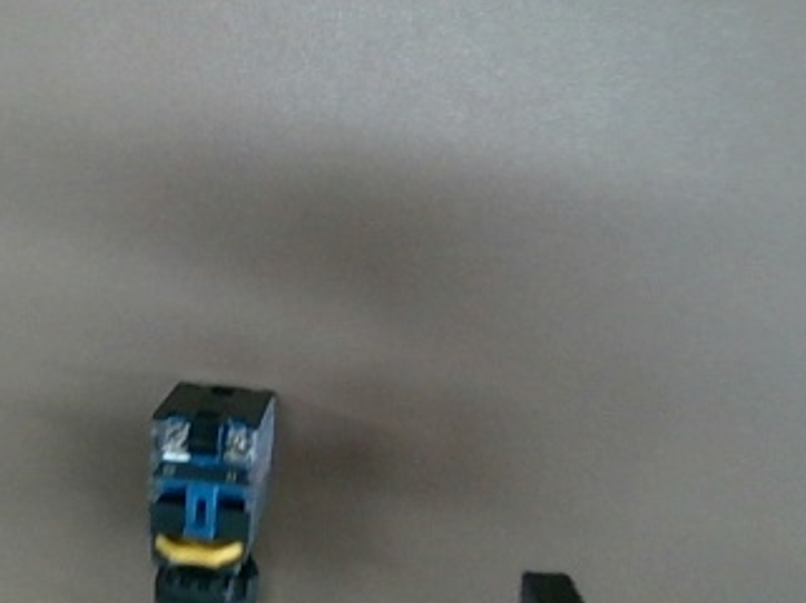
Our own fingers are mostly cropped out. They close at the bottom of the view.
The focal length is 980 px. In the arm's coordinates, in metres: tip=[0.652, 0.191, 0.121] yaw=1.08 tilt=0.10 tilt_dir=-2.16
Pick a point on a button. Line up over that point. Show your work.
Button: pixel (209, 521)
Where the gripper would land: (309, 399)
Gap right in the picture ≈ -0.023 m
Gap up in the picture ≈ -0.023 m
Picture right, in the arm's axes = (cos(yaw), sin(yaw)) = (cos(1.08), sin(1.08)) = (0.471, 0.882)
Picture up, in the arm's axes = (-sin(yaw), cos(yaw)) = (-0.882, 0.471)
Move = gap right × picture right + gap up × picture up = -0.023 × (0.471, 0.882) + (-0.023) × (-0.882, 0.471) = (0.009, -0.031) m
Target = tip + move = (0.652, 0.191) + (0.009, -0.031) = (0.661, 0.160) m
Length of the move = √(0.009² + (-0.031)²) = 0.032 m
Lined up to begin with (within 0.02 m)? 0.032 ≥ 0.02, so no
